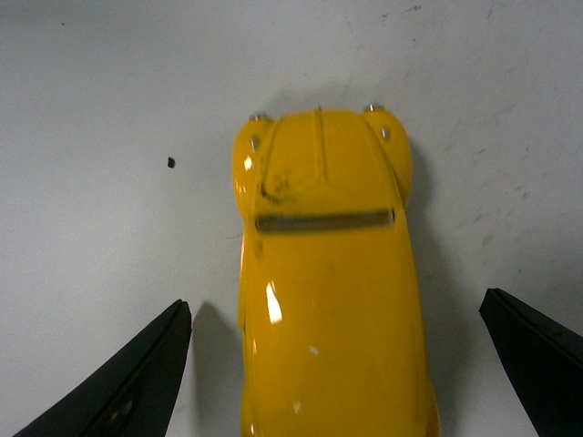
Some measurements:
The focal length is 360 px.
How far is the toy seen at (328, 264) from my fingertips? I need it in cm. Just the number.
2.2
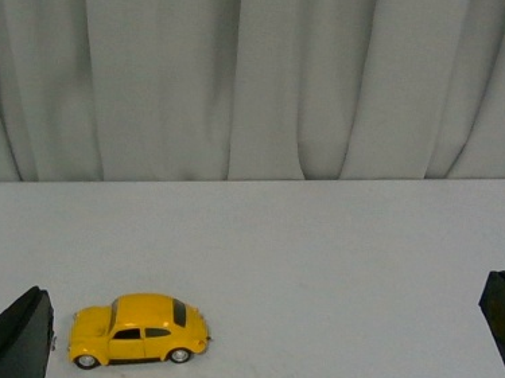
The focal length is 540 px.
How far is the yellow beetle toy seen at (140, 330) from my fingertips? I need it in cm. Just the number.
28.7
